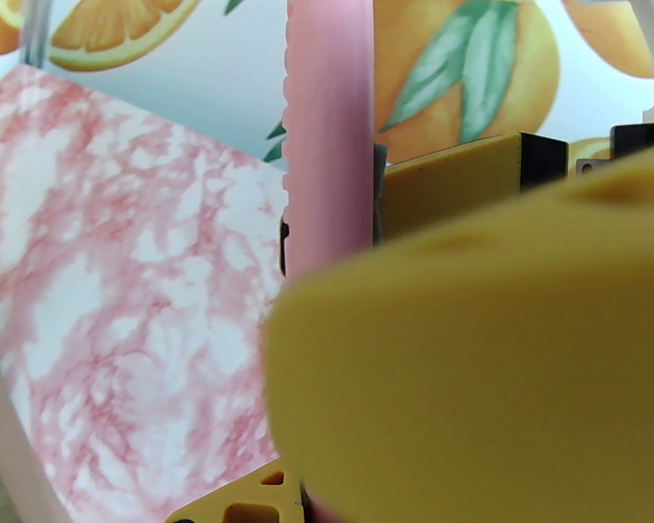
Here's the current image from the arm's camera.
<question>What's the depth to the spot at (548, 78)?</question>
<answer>38.4 centimeters, roughly.</answer>
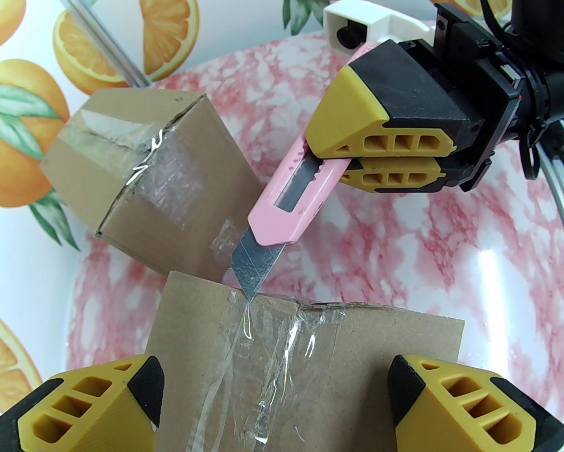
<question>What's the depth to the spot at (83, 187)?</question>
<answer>20.3 centimeters, roughly.</answer>
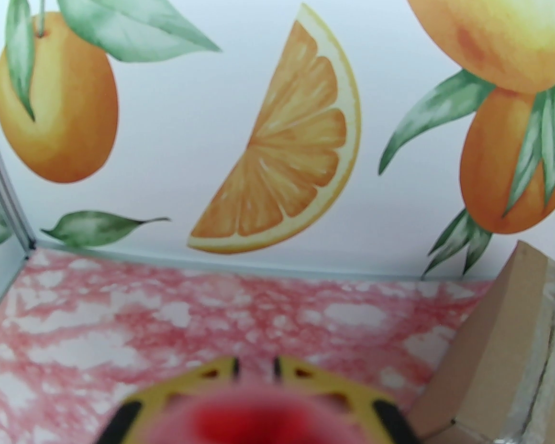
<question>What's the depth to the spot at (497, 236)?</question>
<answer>41.6 centimeters, roughly.</answer>
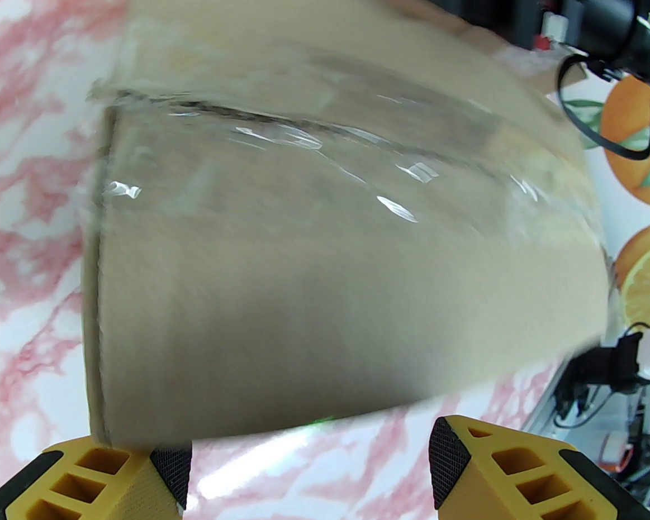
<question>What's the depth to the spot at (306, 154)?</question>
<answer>8.6 centimeters, roughly.</answer>
